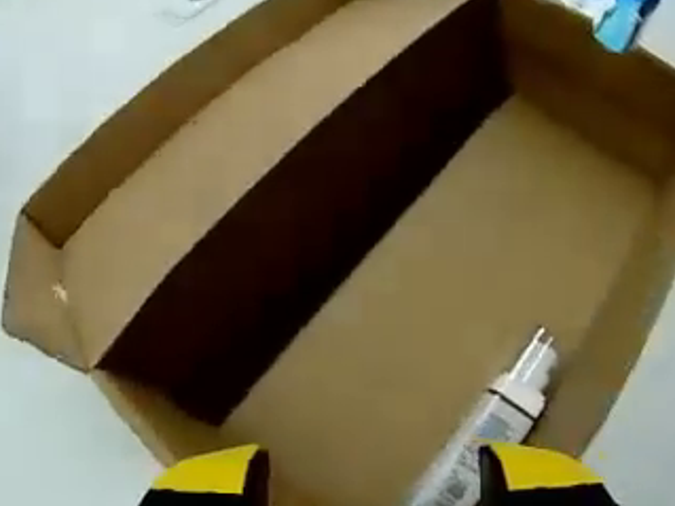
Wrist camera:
### How distant is the point at (489, 257) from the point at (481, 195) (centimetres)?
4.0 cm

### How distant is the point at (532, 174) from the point at (417, 312) (centimetres)?
11.6 cm

### How distant is the point at (278, 274) from the point at (479, 250) (centimetres)?
11.2 cm

### From the camera, how far is the point at (278, 274) (centimetres)?
21.3 cm

### Seen from the camera, which is farther off, the point at (248, 272) or the point at (479, 250)?
the point at (479, 250)

